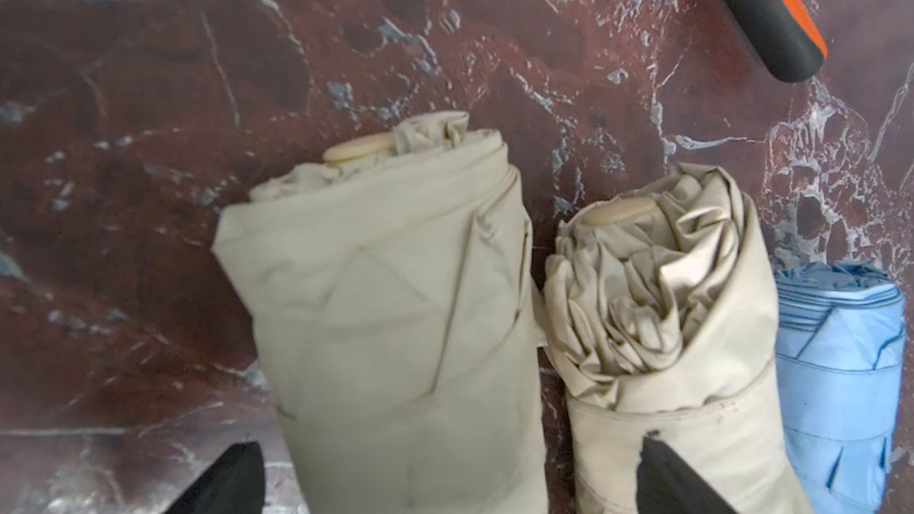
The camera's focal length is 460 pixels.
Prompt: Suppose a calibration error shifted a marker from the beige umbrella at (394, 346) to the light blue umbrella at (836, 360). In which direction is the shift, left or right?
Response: Right

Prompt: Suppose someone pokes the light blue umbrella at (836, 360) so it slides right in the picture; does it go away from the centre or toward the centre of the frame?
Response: Away from the centre

